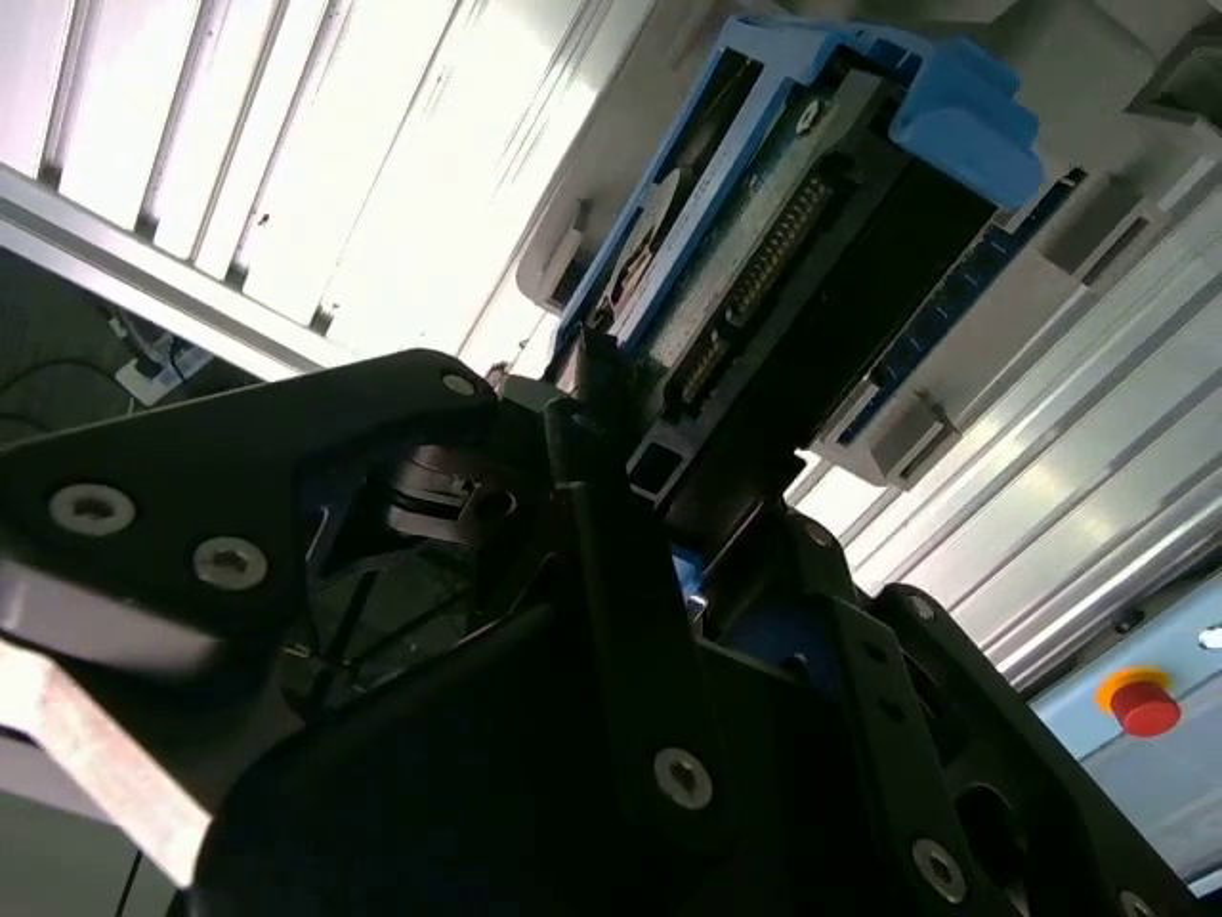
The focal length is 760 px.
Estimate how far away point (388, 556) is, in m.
0.103
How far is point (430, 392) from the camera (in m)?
0.104
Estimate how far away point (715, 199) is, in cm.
13.8
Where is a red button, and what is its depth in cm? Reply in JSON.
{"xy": [1148, 711], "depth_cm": 38.7}
